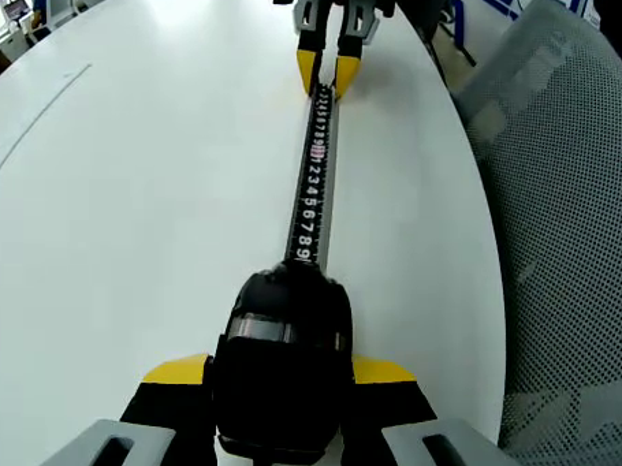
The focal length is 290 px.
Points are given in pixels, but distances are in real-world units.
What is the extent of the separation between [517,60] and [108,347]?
467mm

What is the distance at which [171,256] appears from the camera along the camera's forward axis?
7.34 inches

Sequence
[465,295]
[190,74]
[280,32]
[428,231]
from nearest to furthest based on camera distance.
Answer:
[465,295] < [428,231] < [190,74] < [280,32]

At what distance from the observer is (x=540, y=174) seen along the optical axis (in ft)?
0.664

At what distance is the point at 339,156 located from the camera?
0.240 m

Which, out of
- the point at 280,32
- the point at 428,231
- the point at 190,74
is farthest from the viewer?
the point at 280,32

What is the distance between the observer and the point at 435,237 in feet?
0.679

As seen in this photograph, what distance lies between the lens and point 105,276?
173mm

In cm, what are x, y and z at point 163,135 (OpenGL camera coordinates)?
(-14.3, 9.3, -24.5)

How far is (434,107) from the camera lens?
291 millimetres

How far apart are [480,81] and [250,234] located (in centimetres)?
32.2

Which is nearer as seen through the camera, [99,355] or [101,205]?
[99,355]

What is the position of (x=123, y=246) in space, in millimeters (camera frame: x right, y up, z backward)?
(-141, -12, -187)

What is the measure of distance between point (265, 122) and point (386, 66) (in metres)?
0.200

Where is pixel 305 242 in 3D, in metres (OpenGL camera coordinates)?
(-0.004, -0.006, -0.195)

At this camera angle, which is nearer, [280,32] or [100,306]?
[100,306]

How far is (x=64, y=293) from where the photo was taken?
162 millimetres

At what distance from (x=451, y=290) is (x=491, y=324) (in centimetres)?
4.3

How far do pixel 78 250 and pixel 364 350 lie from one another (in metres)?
0.227

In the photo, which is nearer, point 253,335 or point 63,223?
point 253,335

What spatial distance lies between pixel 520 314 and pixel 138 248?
0.304 m

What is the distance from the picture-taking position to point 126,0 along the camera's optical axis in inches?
23.87

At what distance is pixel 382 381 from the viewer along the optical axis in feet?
0.273
